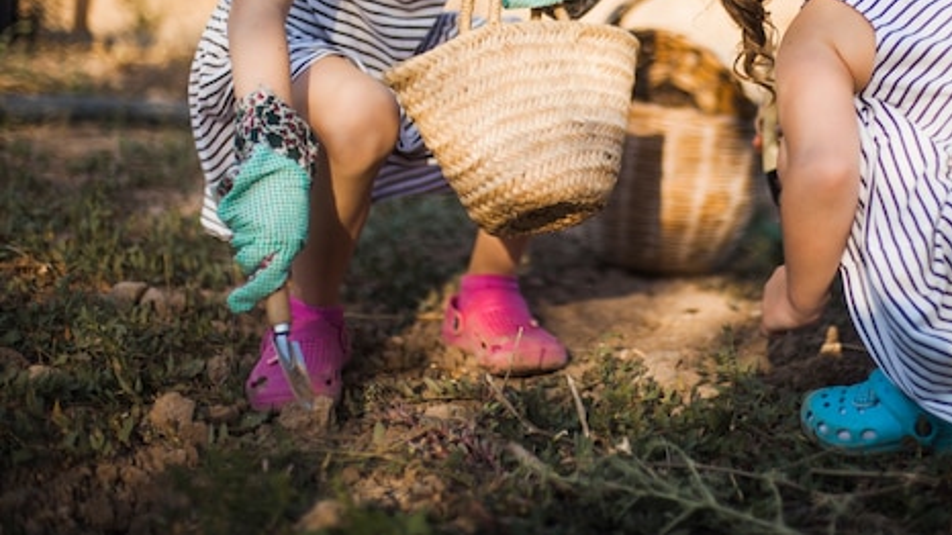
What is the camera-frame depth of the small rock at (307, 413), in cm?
223.4
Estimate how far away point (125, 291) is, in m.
2.736
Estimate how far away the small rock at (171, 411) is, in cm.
219.1
